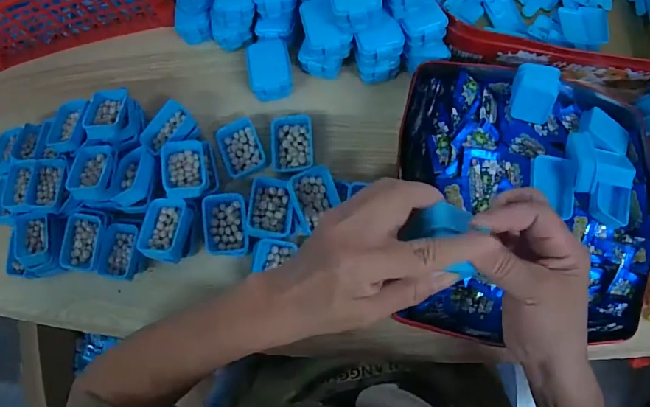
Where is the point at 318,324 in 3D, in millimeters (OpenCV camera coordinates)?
(-5, 74, 271)

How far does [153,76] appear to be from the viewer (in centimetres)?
49.9

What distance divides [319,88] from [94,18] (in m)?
0.322

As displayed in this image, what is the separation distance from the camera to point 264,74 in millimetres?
444

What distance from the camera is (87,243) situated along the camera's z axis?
1.406 feet

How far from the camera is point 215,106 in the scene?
48.7 centimetres

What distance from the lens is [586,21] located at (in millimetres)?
449

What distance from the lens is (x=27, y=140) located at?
463mm

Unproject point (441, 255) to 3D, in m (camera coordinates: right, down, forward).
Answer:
(0.065, 0.029, 0.245)

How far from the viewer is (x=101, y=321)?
1.452 feet

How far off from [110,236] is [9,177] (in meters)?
0.151

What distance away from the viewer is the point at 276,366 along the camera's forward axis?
0.423 meters

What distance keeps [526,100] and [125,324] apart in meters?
0.464

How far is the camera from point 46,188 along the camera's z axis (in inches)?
16.62

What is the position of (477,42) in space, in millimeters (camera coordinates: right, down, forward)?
(149, -168, 423)

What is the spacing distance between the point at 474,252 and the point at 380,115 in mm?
250

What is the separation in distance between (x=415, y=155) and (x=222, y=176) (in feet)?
0.647
